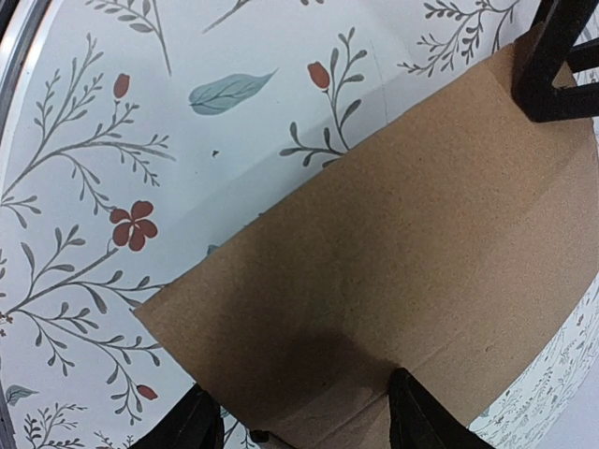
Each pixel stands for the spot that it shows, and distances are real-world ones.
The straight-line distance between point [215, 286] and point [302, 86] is 8 cm.
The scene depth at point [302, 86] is 11 cm.
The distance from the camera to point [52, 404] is 11 cm.
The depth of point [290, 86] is 11 cm.
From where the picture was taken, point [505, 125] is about 9 cm away.
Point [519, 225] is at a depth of 9 cm.
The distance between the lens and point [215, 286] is 8 cm.
